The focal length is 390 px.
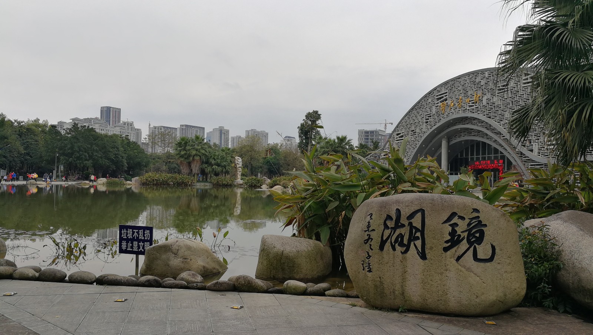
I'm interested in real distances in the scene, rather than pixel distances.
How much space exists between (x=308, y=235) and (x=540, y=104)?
4093 mm

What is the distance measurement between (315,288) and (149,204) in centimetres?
1526

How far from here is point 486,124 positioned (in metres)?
27.8

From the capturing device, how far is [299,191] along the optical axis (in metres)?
6.98

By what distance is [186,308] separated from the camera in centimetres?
387

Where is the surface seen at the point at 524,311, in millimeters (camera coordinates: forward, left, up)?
(4055, -2379, -1502)

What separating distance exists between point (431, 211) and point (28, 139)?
62.1 m

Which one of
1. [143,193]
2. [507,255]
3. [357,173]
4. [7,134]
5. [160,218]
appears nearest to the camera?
[507,255]

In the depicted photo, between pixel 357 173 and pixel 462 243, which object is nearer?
pixel 462 243

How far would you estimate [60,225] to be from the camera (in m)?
11.1

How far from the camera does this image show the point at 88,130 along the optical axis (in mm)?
50500

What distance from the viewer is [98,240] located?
29.8 ft

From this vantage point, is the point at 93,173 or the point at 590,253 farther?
the point at 93,173

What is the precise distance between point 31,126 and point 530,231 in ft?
220

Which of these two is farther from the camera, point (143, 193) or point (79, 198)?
point (143, 193)

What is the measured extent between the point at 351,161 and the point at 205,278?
335 cm

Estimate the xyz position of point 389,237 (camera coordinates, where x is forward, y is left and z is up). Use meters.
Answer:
(4.04, -0.97, -0.73)

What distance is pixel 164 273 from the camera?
6137 mm

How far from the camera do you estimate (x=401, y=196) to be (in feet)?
13.6

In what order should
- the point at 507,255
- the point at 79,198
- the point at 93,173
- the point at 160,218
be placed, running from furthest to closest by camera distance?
the point at 93,173 → the point at 79,198 → the point at 160,218 → the point at 507,255

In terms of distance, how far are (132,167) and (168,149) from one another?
615 cm

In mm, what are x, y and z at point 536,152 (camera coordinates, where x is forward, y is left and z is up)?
(23875, -14781, 912)

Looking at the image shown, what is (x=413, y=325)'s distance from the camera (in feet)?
11.7
